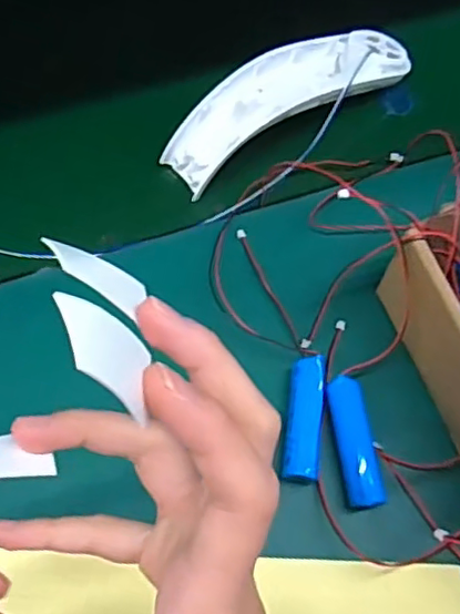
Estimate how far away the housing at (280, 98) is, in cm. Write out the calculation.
Opposite edges: (164, 166), (387, 34)
Actual size ≈ 18.1 cm
Size in the image = √((387 - 164)² + (166 - 34)²) = 259 px
Focal length ≈ 670 px
Depth = focal length · actual size / size in the image = 670 · 18.1 / 259 = 46.8 cm
